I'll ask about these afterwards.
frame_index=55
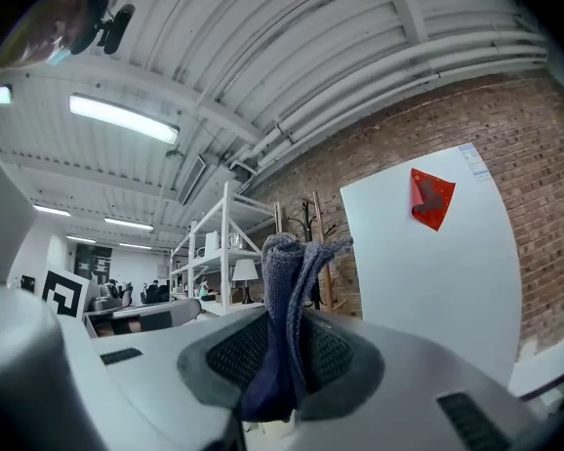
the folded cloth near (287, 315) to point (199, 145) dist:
2.24 m
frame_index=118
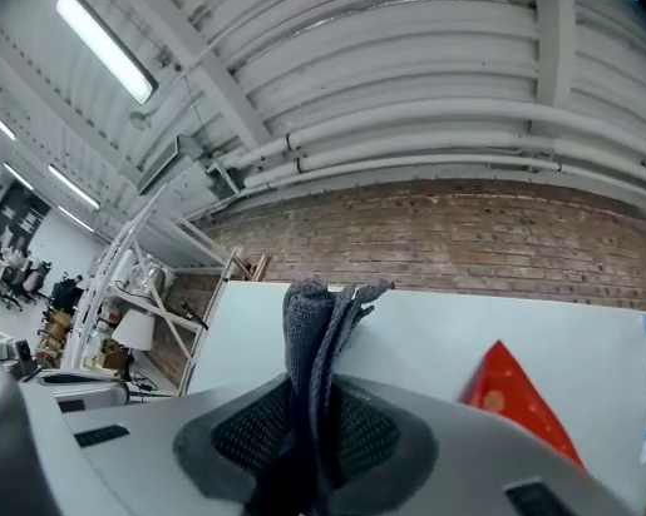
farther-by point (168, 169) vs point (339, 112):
0.27 m
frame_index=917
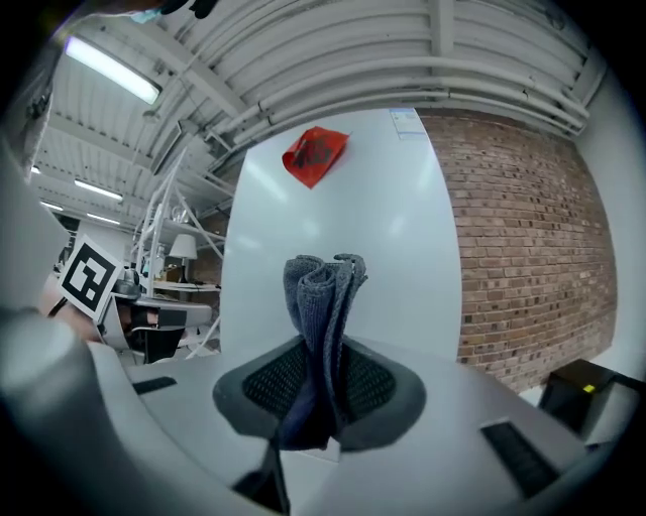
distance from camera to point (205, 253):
1.49 m
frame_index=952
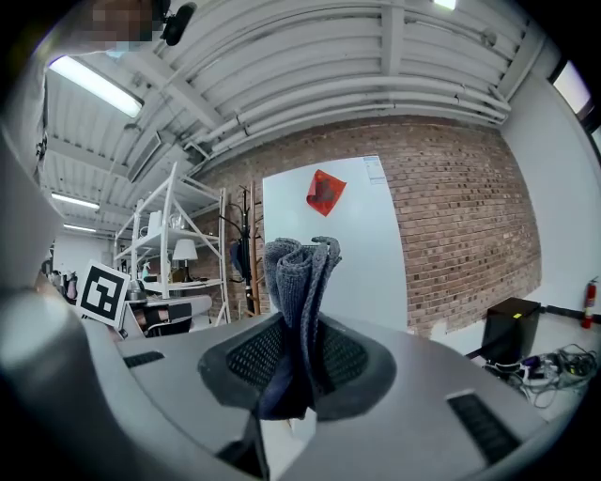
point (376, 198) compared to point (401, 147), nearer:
point (376, 198)
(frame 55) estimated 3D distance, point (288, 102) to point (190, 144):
1.31 m
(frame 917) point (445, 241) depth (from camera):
0.21 m
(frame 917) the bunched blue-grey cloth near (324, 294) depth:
0.08 m
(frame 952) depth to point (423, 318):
0.83 m
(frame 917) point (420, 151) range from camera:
0.24 m
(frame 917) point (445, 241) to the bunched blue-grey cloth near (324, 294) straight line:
0.24 m
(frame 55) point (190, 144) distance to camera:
1.65 m
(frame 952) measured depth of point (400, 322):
0.41 m
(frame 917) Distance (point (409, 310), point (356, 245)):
0.14 m
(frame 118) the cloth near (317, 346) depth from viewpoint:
0.08 m
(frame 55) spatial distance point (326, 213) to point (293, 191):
0.49 m
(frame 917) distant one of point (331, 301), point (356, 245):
point (356, 245)
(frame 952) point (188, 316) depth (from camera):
0.16 m
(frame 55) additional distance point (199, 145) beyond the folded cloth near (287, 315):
1.62 m
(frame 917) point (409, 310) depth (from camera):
0.21 m
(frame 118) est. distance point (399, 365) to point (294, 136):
1.18 m
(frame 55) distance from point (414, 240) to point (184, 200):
2.83 m
